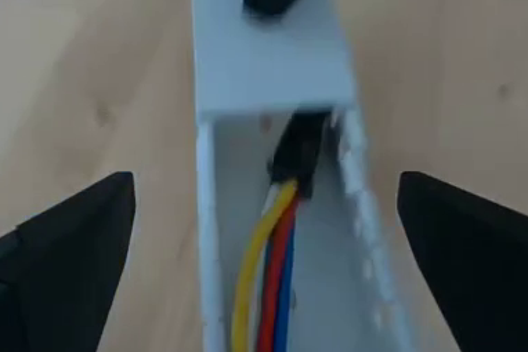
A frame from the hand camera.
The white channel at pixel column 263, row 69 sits 57 millimeters from the gripper's fingertips.
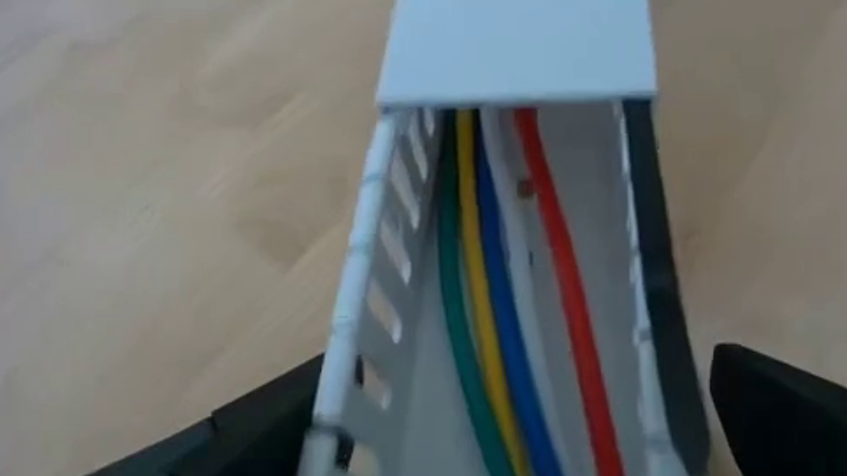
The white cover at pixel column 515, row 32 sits 64 millimeters from the gripper's fingertips.
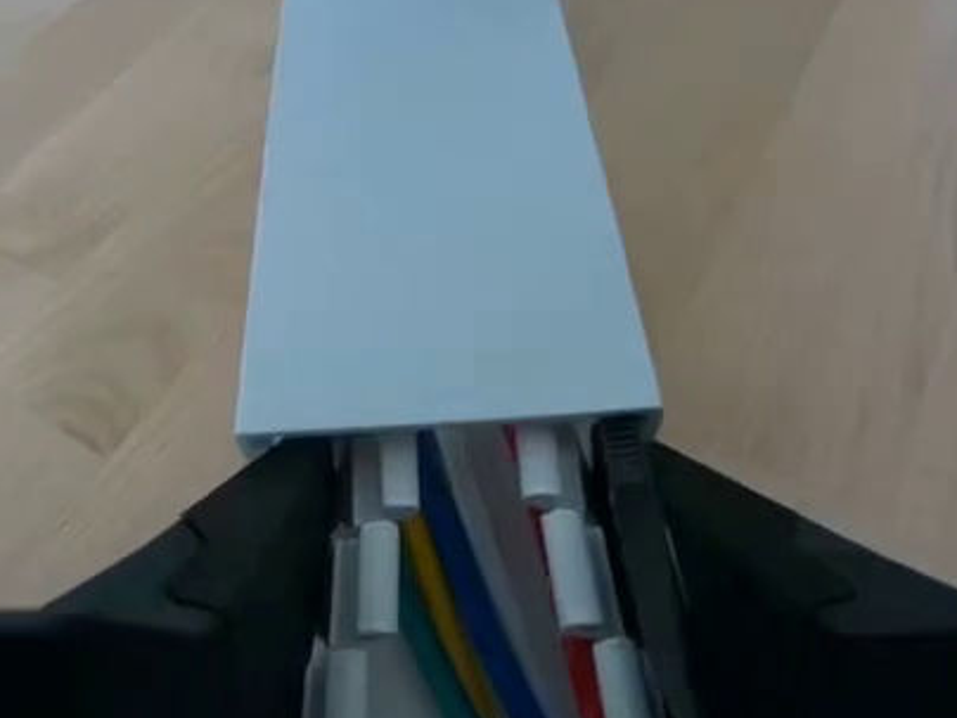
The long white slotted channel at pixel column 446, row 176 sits 44 millimeters from the gripper's fingertips.
